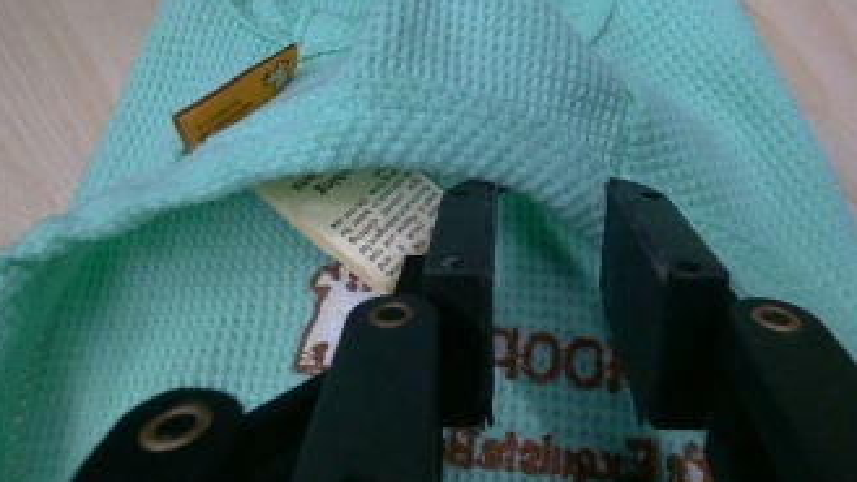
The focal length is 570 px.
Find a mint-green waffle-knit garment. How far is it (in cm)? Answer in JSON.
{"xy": [491, 82], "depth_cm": 10.4}
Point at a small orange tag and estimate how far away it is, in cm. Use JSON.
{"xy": [238, 102], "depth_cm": 11.5}
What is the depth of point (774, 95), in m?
0.116
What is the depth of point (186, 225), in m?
0.110
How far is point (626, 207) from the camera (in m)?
0.082
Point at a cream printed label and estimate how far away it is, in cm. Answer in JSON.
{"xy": [363, 217], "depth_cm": 10.3}
